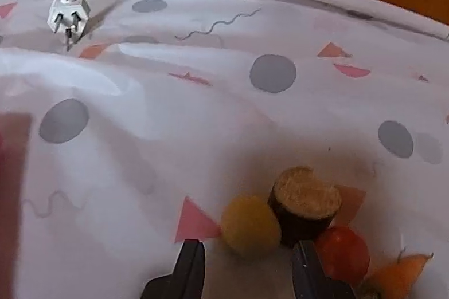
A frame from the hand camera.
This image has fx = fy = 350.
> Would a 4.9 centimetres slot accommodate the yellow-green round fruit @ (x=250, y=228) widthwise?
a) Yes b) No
a
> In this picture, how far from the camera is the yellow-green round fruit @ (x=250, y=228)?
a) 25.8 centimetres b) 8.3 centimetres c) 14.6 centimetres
c
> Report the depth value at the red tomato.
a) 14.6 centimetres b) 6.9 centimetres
a
